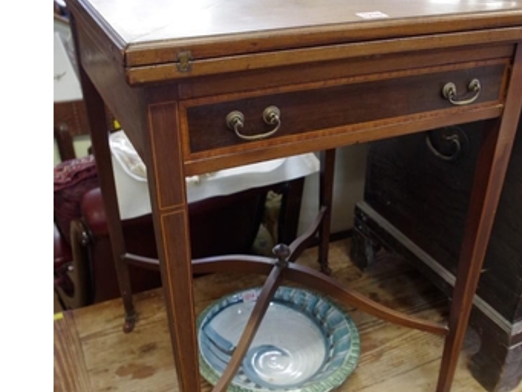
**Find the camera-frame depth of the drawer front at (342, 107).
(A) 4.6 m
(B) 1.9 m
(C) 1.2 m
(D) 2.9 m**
C

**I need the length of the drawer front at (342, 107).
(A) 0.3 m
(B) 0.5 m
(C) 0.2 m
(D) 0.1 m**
B

